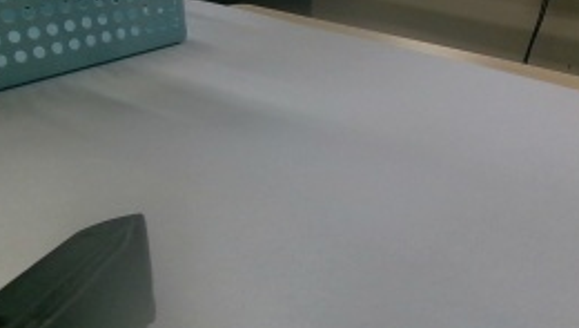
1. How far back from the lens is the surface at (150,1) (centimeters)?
48.0 cm.
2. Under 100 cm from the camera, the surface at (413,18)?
Nope.
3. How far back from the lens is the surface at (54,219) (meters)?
That's 0.263 m.
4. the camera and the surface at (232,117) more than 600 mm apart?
Nope.
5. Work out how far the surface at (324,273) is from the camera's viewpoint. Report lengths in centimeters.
The surface at (324,273) sits about 21.7 cm away.
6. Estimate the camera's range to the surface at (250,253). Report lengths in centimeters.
Roughly 23.2 cm from the viewpoint.
